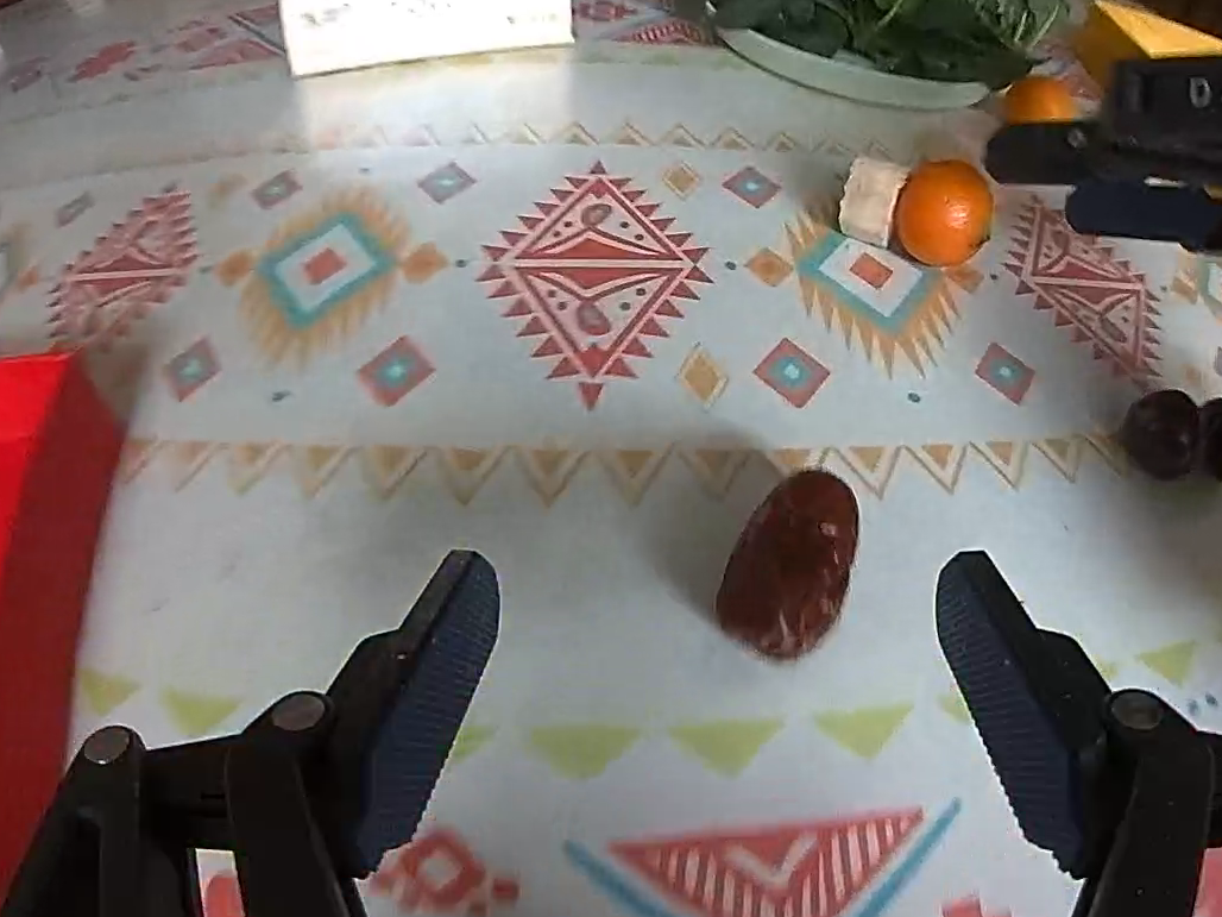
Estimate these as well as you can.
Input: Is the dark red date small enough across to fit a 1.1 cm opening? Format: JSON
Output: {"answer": false}
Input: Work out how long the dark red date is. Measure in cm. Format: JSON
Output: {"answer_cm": 4}
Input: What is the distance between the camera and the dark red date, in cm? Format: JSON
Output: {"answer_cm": 14}
